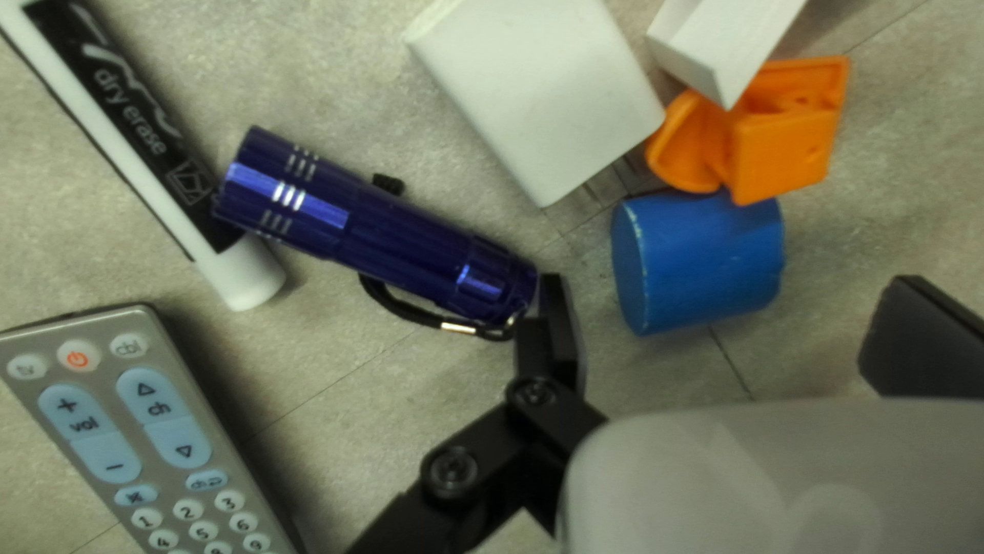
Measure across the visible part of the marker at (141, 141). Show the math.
Actual span ≈ 1.7 cm
Edges: (113, 166), (169, 119)
Span in pixels = sqrt((169 - 113)^2 + (166 - 119)^2) = 73 px
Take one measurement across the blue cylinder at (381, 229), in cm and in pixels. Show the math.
Actual span ≈ 2.2 cm
Edges: (363, 273), (396, 196)
Span in pixels = sqrt((396 - 363)^2 + (273 - 196)^2) = 84 px
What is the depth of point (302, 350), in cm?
18.8
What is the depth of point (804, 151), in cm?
12.6
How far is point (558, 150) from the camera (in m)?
0.13
